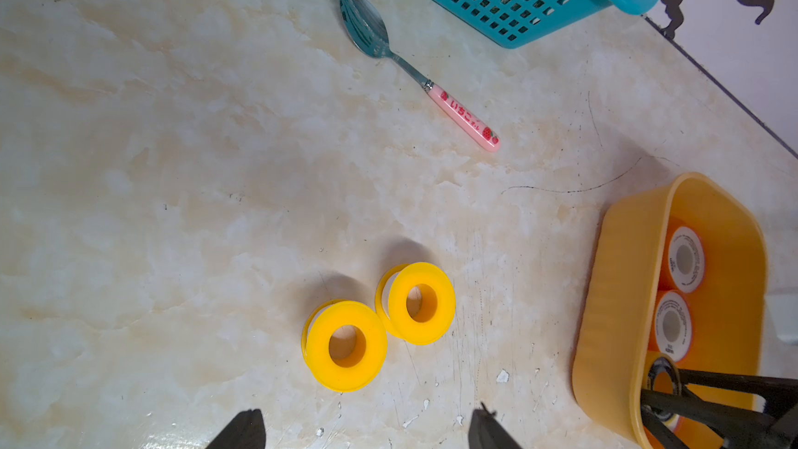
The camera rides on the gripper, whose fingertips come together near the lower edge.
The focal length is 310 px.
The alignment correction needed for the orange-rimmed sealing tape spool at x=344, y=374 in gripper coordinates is 0.4in left and 2.8in down.
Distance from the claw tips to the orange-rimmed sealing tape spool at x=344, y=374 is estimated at 4.4in.
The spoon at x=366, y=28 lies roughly 10.1in from the fingertips.
